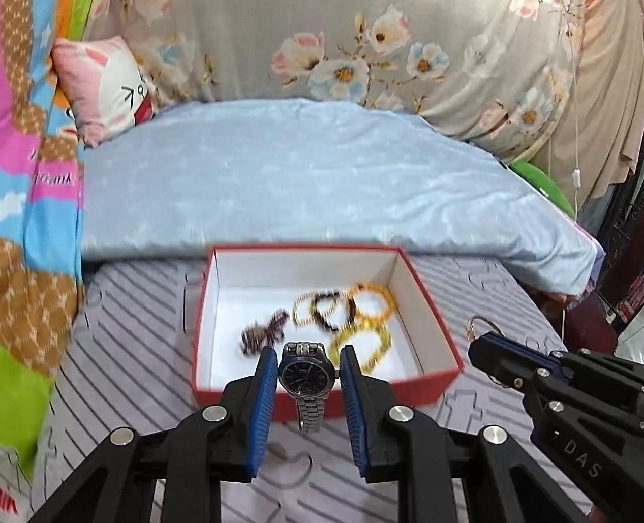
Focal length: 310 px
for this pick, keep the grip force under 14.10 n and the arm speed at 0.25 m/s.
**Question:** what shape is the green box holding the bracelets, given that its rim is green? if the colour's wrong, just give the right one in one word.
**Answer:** red

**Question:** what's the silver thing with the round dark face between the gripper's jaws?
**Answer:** it's a wristwatch with a metal band.

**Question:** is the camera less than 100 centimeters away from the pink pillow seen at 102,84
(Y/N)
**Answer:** Y

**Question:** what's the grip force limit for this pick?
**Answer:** the grip force limit is 14.10 n.

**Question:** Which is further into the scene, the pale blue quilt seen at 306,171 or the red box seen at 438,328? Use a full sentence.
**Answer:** Between the pale blue quilt seen at 306,171 and the red box seen at 438,328, the one lying at greater depth is the pale blue quilt.

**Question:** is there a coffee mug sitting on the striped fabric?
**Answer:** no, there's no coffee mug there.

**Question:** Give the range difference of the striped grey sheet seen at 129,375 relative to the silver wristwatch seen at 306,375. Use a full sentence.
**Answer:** Along the optical axis, the striped grey sheet seen at 129,375 is offset behind the silver wristwatch seen at 306,375 by 13.5 centimeters.

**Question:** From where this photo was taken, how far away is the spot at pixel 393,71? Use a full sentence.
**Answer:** The spot at pixel 393,71 lies at roughly 99.0 centimeters from the camera.

